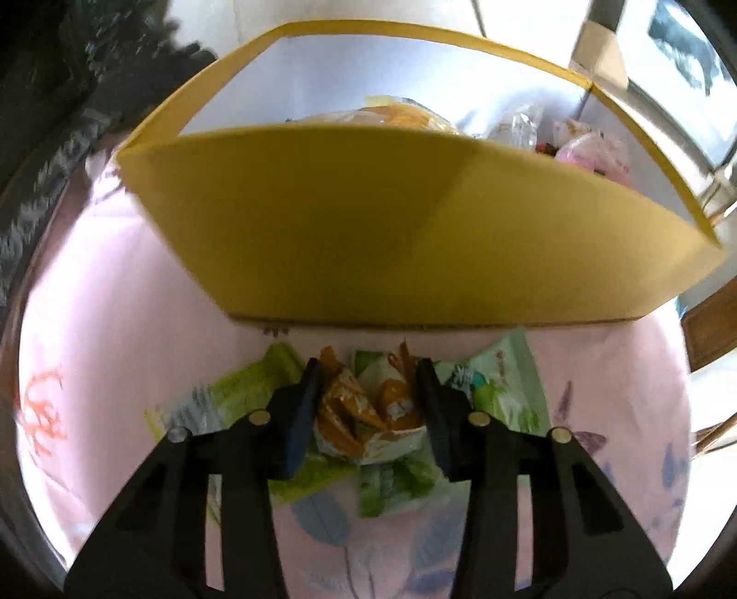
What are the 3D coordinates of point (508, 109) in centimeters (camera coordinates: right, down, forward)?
(14.4, -18.8, 21.7)

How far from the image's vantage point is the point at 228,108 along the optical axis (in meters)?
0.111

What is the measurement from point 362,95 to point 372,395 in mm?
255

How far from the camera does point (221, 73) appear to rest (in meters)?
0.095

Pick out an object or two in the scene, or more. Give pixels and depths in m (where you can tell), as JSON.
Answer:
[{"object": "packets", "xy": [502, 392], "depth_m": 0.127}, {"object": "cloth", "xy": [114, 368]}, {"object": "yellow box", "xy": [414, 239], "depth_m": 0.077}, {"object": "orange-and-white packet", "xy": [369, 415], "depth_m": 0.096}]

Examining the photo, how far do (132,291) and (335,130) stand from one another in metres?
0.199

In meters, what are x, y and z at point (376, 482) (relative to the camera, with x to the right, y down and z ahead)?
(0.004, 0.085, 0.107)

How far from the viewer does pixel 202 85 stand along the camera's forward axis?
8.3 centimetres

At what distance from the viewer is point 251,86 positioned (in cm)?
13.1

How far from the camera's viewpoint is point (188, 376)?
5.25 inches

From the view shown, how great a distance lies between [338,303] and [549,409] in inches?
5.58

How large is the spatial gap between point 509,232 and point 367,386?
0.080 metres

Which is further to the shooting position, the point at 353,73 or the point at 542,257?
the point at 353,73

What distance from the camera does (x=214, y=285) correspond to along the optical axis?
0.106m

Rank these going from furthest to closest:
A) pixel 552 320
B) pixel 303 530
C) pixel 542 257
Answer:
pixel 552 320
pixel 303 530
pixel 542 257

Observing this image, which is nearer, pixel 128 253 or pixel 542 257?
pixel 542 257

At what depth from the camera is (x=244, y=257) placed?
0.283 ft

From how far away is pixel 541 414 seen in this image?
12.7cm
